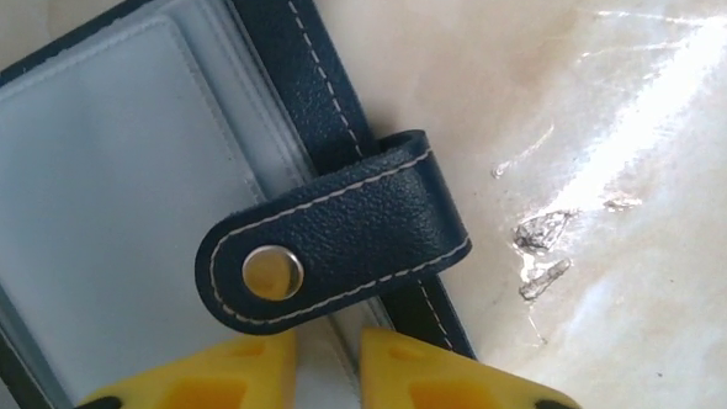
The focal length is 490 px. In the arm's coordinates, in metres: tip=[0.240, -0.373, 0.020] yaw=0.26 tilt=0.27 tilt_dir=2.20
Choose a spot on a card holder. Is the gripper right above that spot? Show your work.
Card holder: pixel (123, 194)
Going straight down, the gripper lands at: (330, 338)
Offset right in the image ≈ -0.041 m
Offset up in the image ≈ 0.029 m
Image right, in the arm's axes = (cos(yaw), sin(yaw)) = (cos(0.26), sin(0.26)) = (0.966, 0.257)
Image up, in the arm's axes = (-sin(yaw), cos(yaw)) = (-0.257, 0.966)
Move = offset right × image right + offset up × image up = -0.041 × (0.966, 0.257) + 0.029 × (-0.257, 0.966) = (-0.047, 0.017) m
New position = tip + move = (0.240, -0.373) + (-0.047, 0.017) = (0.193, -0.356) m
Length of the move = √((-0.047)² + 0.017²) = 0.050 m
Lined up (within 0.02 m)? 0.050 ≥ 0.02, so no
